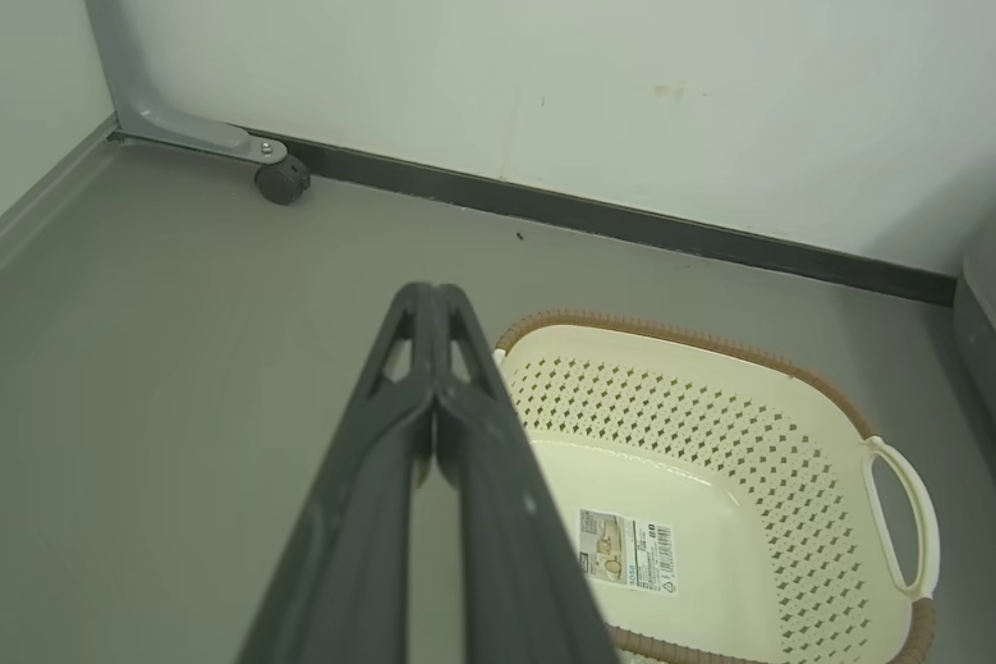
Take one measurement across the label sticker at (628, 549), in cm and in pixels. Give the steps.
Physical span ≈ 5.4 cm
Endpoints: (622, 584), (635, 519)
Apparent span = √((635 − 622)² + (584 − 519)²) = 66 px
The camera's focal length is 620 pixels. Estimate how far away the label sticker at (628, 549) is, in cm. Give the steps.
Depth = focal length × physical span / apparent span = 620 × 5.4 / 66 = 50.7 cm
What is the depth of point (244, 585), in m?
0.47
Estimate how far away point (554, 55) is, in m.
0.65
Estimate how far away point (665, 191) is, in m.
0.73
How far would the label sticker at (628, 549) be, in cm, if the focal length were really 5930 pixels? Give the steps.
Depth = focal length × physical span / apparent span = 5930 × 5.4 / 66 = 485.2 cm
